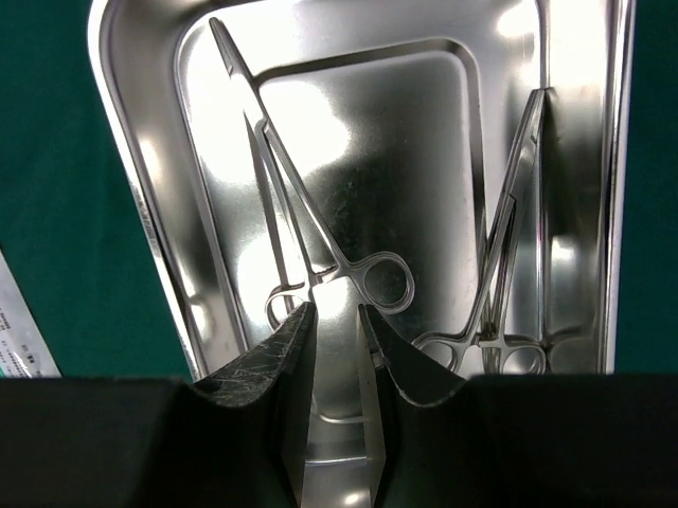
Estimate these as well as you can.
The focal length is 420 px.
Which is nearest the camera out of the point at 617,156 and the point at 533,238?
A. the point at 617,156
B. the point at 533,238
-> A
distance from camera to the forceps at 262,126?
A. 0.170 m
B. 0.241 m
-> A
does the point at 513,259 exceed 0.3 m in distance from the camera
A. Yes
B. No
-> B
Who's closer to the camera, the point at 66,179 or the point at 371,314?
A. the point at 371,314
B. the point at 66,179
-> A
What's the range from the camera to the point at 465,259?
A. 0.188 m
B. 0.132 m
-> A
